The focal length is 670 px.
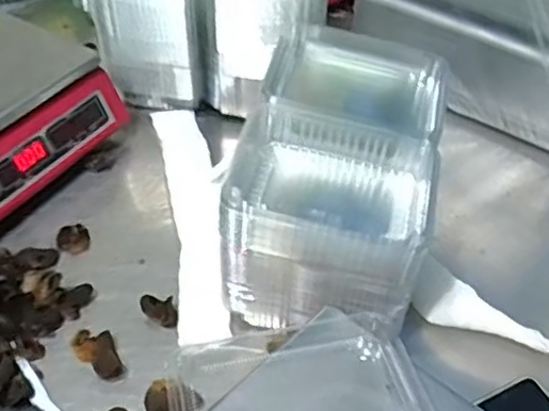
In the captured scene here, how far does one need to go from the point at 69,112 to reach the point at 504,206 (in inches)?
21.08

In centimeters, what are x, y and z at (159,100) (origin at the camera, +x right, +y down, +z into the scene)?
(-15.3, -13.9, 92.3)

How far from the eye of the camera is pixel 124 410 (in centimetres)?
59.9

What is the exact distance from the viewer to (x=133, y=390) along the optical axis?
0.619 meters

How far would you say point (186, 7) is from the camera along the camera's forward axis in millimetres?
823

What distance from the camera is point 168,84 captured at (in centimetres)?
90.0

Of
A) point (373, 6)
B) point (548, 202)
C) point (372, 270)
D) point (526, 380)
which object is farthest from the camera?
point (373, 6)

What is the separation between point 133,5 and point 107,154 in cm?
18.1

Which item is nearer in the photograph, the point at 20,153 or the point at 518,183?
the point at 20,153

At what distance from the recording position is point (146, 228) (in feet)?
2.494

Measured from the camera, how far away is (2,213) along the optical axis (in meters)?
0.744

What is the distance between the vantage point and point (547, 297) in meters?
0.705

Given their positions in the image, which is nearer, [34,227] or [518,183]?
[34,227]

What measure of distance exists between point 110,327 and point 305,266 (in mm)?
225

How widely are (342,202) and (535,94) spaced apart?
1.320 feet

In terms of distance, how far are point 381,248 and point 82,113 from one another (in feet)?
1.448

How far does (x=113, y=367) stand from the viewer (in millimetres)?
625

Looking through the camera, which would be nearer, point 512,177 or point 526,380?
point 526,380

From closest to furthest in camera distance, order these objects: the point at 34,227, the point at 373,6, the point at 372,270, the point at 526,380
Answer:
the point at 372,270, the point at 526,380, the point at 34,227, the point at 373,6

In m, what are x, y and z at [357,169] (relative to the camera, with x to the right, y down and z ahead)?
(0.079, -0.033, 0.634)

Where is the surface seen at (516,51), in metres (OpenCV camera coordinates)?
(0.302, -0.192, 0.834)

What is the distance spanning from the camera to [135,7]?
834mm

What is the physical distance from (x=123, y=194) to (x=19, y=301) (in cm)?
18.1
